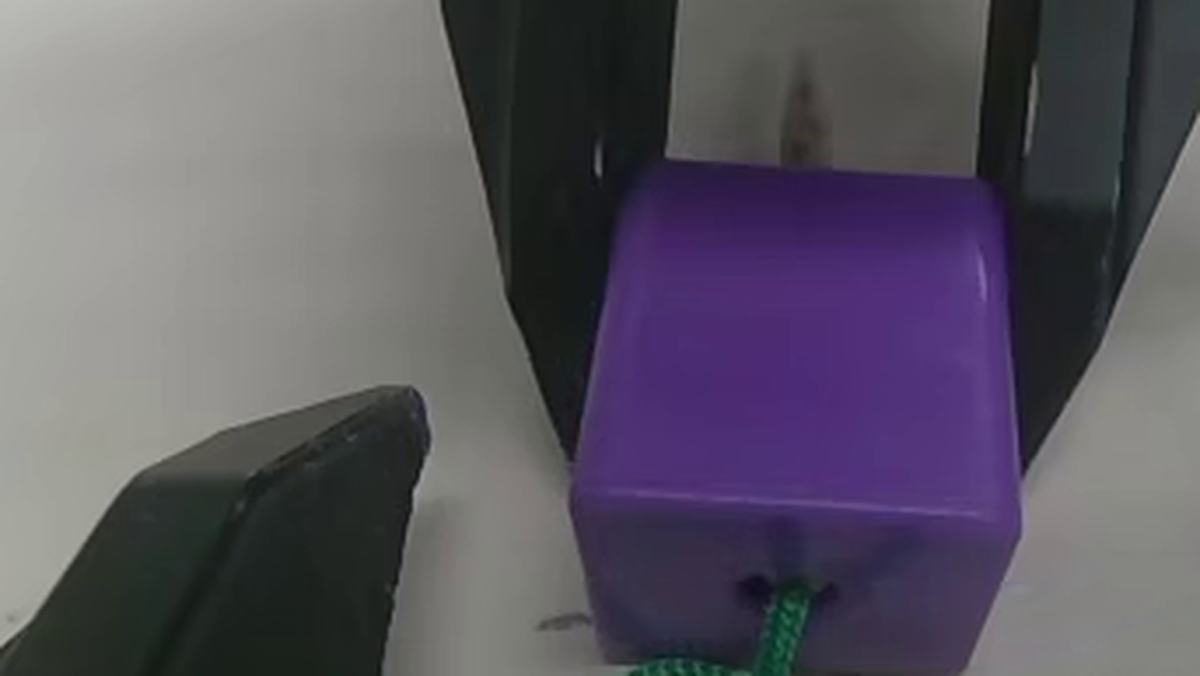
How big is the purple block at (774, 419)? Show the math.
Physical size: about 2.9 cm
Opposite edges: (586, 409), (1012, 433)
Size in the image = sqrt((1012 - 586)^2 + (433 - 409)^2) = 427 px
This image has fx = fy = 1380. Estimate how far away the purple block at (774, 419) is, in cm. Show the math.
Depth = focal length * physical size / size in the image = 1380 * 2.9 / 427 = 9.4 cm
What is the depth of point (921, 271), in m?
0.10
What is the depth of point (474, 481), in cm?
11.5
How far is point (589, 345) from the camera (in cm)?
10.9
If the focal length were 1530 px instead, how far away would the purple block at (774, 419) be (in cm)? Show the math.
Depth = focal length * physical size / size in the image = 1530 * 2.9 / 427 = 10.4 cm
